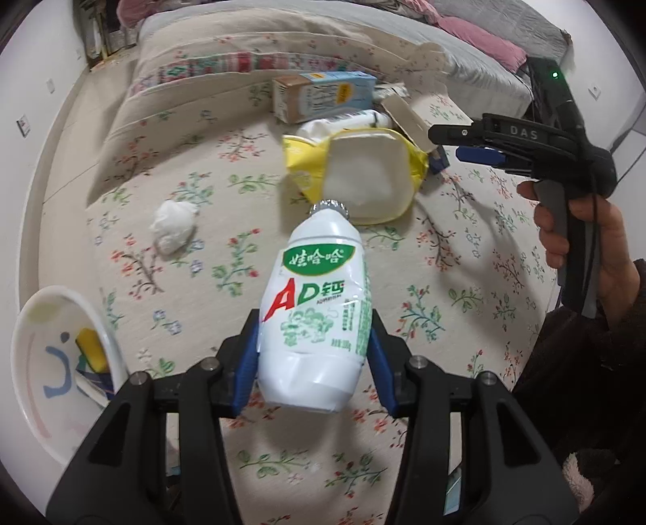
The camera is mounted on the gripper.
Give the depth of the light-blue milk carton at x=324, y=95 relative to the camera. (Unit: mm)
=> 224 millimeters.
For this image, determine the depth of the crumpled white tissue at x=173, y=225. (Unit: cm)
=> 15.7 centimeters.
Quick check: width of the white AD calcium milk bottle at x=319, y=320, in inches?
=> 2.1 inches.
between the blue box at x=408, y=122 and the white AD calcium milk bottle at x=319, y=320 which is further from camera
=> The blue box.
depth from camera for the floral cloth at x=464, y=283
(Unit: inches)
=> 7.6 inches.
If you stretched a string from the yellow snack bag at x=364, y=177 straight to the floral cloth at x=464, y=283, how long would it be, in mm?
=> 131 millimeters.
